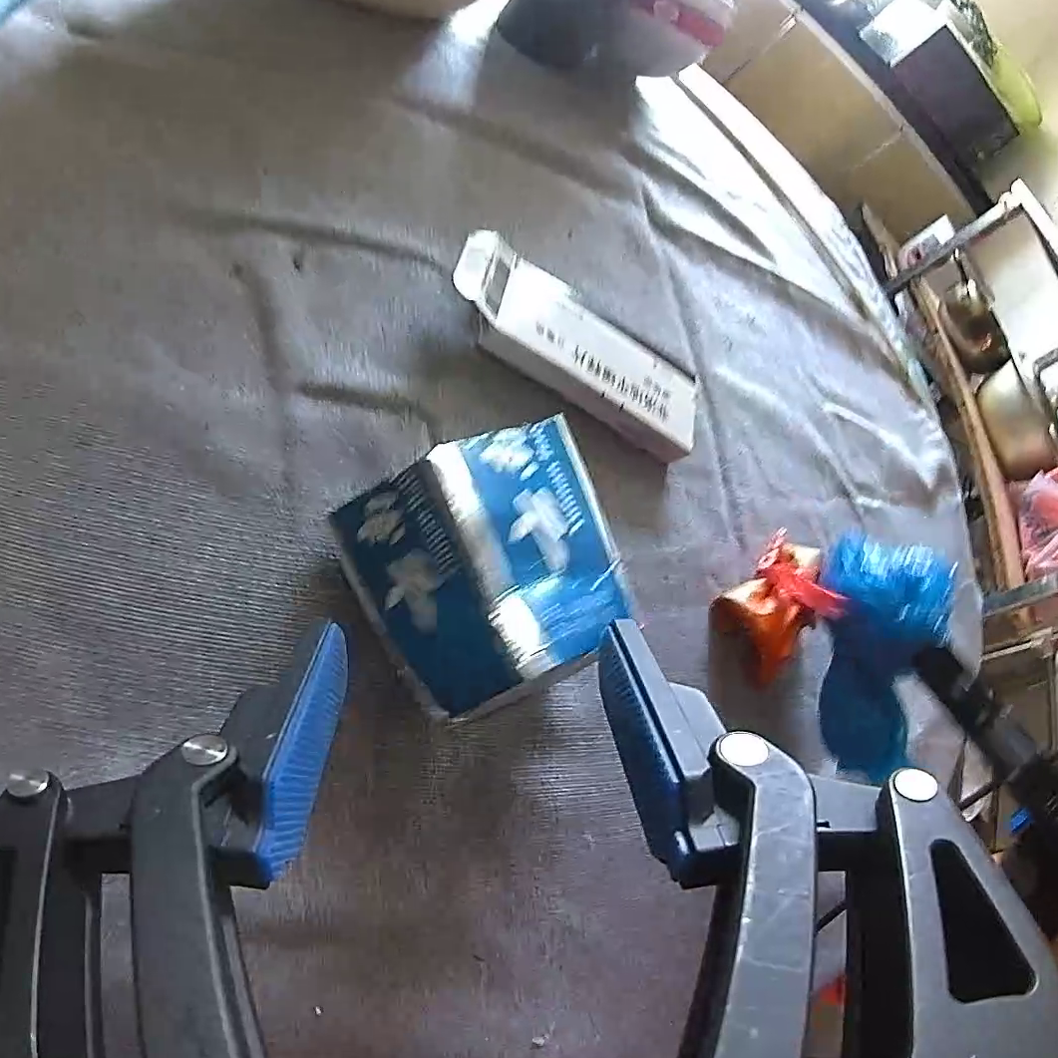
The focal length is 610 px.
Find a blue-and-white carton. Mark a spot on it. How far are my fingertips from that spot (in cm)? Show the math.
Where the fingertips would meet: pixel (465, 636), depth: about 13.1 cm
Blue-and-white carton: pixel (485, 561), depth: about 15.0 cm
Forward = object depth - fingertip depth = 15.0 - 13.1 = 1.9 cm
Right of the fingertips: about 0.5 cm
Down from the fingertips: about -1.4 cm
Straight-line distance = sqrt(forward^2 + right^2 + down^2) = sqrt(1.9^2 + 0.5^2 + (-1.4)^2) = 2.4 cm
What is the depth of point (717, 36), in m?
0.371
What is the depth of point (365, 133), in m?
0.252
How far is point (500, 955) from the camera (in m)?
0.150
